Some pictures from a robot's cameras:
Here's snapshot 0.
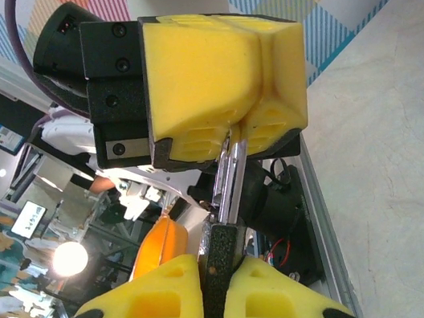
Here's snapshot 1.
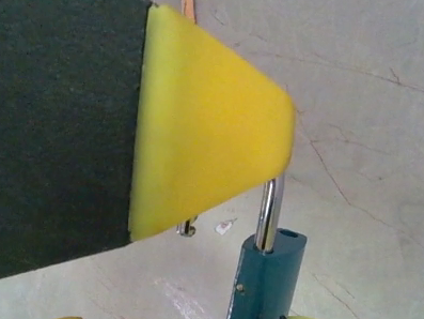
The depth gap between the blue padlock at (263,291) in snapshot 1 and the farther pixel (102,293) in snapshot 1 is 4.8 in.
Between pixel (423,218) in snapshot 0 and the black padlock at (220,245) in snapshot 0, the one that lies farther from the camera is pixel (423,218) in snapshot 0.
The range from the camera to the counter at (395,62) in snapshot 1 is 6.9 in.
